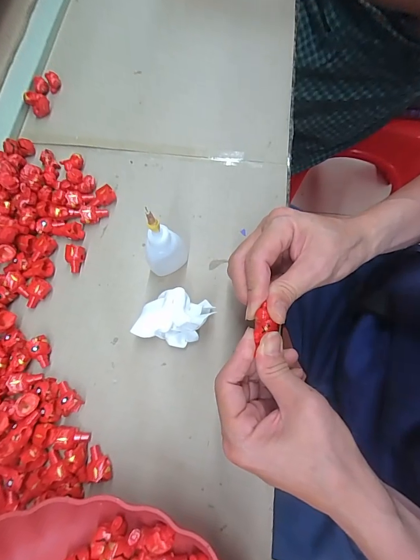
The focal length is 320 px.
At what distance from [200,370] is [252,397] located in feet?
0.181

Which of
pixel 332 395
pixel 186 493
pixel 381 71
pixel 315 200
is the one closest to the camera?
pixel 186 493

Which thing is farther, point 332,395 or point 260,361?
point 332,395

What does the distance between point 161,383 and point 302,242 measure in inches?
6.27

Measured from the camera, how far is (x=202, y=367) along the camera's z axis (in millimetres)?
270

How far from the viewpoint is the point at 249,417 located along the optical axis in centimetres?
19.7

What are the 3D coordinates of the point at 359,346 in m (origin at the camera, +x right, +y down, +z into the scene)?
(0.168, 0.074, 0.360)

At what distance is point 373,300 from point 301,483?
0.777ft

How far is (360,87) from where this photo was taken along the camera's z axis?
54.2cm

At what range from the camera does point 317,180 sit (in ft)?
3.554

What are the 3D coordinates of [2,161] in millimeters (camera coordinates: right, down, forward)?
(-197, -112, 305)

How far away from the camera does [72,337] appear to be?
0.281 meters

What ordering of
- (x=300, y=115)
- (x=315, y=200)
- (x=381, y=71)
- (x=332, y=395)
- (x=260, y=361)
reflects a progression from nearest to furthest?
(x=260, y=361), (x=332, y=395), (x=381, y=71), (x=300, y=115), (x=315, y=200)

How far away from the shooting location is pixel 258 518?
0.783ft

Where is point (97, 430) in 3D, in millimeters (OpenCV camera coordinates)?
(-91, 121, 259)

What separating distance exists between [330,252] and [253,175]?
0.448 feet

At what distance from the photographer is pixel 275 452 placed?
183 mm

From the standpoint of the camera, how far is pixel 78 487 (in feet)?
0.788

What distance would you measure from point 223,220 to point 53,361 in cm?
19.7

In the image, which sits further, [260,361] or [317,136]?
[317,136]

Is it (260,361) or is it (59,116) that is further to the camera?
(59,116)

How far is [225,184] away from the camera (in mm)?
321

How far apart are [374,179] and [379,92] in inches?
23.75
